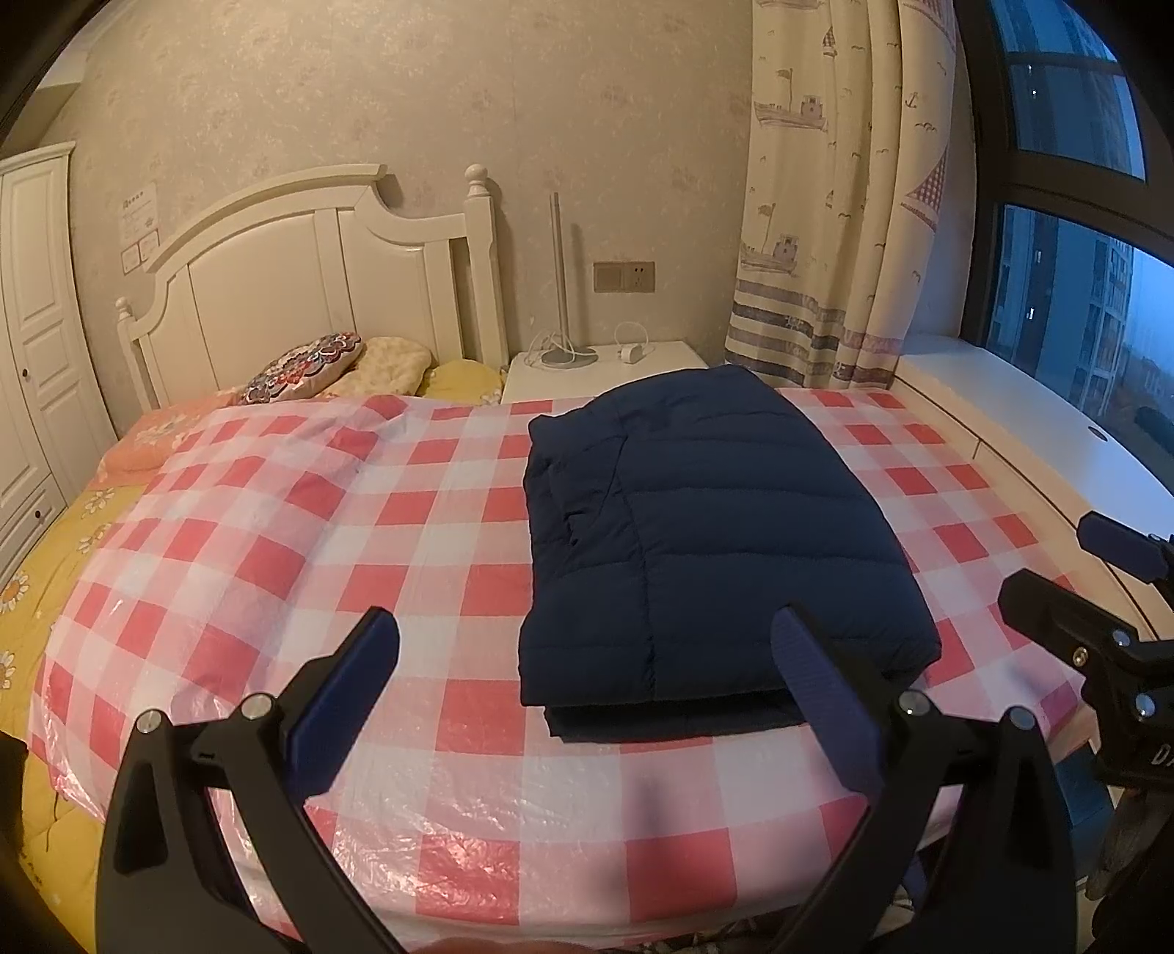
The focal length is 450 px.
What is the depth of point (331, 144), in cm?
86.2
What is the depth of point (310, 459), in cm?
46.4
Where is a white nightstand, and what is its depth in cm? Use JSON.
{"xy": [527, 382], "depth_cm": 109.2}
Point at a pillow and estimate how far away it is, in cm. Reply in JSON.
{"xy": [303, 372], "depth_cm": 88.2}
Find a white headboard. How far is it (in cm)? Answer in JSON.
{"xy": [299, 256], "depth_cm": 100.7}
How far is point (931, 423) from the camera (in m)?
0.55
